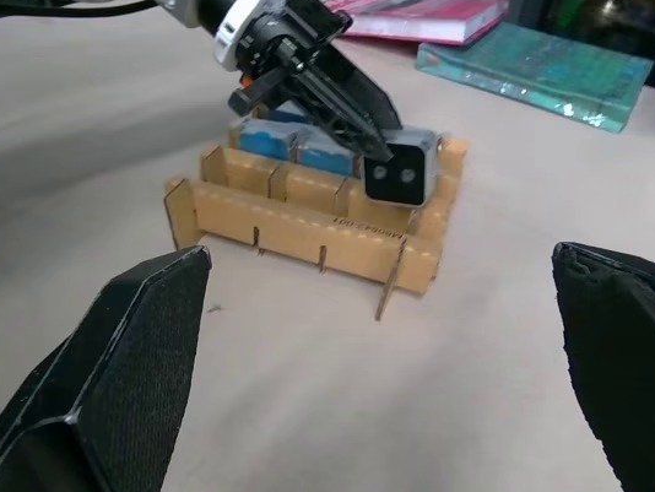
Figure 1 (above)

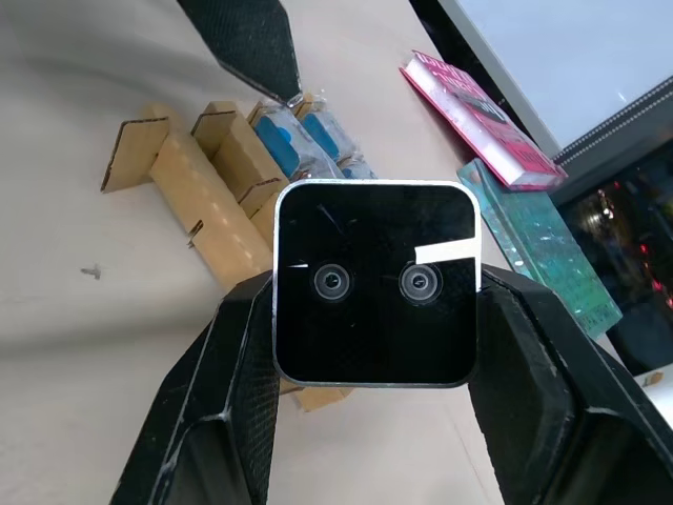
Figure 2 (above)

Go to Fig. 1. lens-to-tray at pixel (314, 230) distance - 30.1 centimeters
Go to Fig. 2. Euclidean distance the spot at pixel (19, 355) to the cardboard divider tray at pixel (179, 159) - 11.1 centimeters
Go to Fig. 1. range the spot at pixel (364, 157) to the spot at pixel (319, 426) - 14.9 centimeters
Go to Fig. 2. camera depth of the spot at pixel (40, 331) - 16.8 centimeters
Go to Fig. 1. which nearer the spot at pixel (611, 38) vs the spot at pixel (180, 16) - the spot at pixel (180, 16)
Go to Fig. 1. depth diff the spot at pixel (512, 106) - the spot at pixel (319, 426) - 30.5 centimeters
